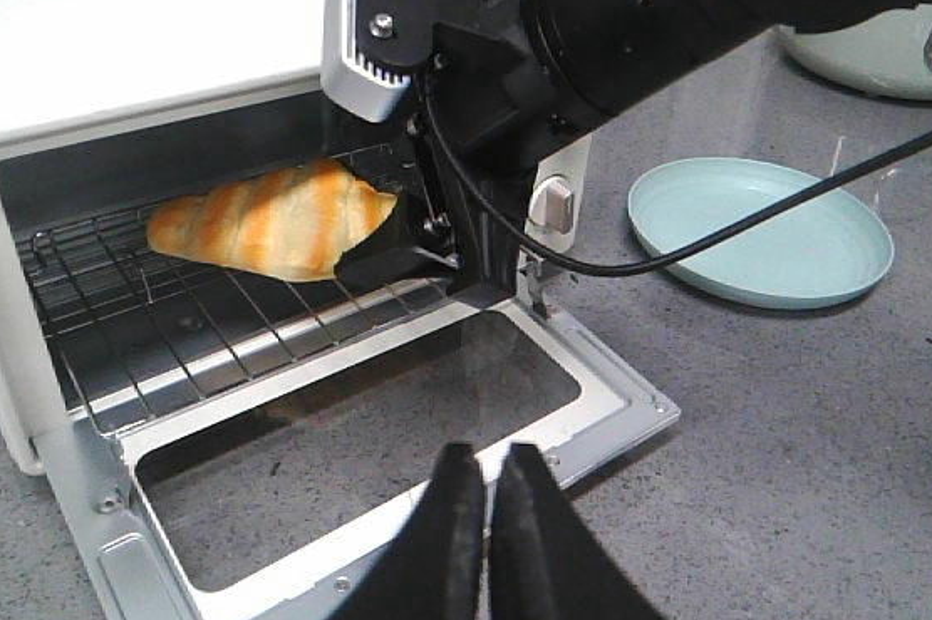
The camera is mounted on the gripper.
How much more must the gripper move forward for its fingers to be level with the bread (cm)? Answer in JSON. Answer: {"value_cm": 30.5}
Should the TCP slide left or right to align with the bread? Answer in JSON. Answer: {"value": "left"}
